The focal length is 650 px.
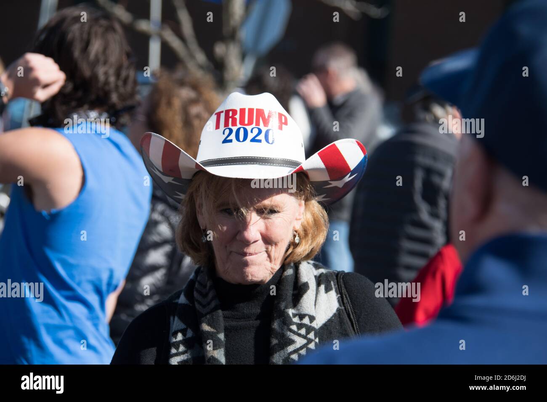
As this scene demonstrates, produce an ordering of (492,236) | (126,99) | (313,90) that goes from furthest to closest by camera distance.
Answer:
(313,90)
(126,99)
(492,236)

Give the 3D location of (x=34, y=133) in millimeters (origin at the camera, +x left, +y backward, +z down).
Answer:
(817, -2213, -232)

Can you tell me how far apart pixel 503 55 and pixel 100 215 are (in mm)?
1763

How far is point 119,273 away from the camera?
2438mm

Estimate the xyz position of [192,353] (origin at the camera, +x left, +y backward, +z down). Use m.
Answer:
(0.24, -1.95, 0.46)

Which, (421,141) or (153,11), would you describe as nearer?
(421,141)

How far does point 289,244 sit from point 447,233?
3.20ft

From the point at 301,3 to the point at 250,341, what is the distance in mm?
11152

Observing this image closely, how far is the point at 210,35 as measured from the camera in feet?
39.9

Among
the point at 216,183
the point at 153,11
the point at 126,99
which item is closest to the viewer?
the point at 216,183

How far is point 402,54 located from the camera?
12.3 meters

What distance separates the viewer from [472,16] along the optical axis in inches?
478

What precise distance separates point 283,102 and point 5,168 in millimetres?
2651

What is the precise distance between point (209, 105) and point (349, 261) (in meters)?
2.14

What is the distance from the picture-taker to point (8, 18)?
12.1 meters

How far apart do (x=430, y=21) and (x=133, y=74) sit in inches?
418

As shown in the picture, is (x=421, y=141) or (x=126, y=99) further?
(x=421, y=141)

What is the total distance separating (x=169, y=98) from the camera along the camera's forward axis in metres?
3.39

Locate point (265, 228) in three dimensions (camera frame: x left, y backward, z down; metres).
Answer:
(0.03, -2.14, 0.09)

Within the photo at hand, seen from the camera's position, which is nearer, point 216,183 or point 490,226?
point 490,226

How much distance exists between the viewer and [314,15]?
12.3 m

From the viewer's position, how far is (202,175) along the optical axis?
2230mm

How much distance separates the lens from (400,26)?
40.2 ft
